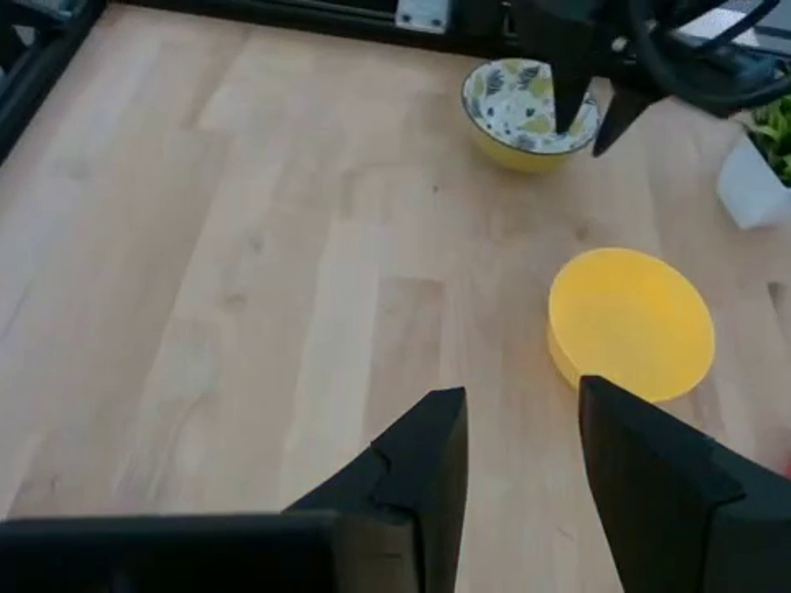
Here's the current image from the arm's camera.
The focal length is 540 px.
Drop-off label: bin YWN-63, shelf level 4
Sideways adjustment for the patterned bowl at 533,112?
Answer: 4.9 cm to the right
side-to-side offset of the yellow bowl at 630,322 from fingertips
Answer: 11.4 cm to the right
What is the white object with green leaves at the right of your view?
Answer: A potted plant
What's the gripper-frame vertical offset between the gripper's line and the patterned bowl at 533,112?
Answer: 5.2 cm up
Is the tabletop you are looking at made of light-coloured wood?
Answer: Yes, it is.
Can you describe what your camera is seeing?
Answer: My black gripper fingers are above a light wooden table that holds a plain yellow round object, a patterned bowl and a white pot with a green plant, with other dark equipment at the far edge.
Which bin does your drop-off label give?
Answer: YWN-63
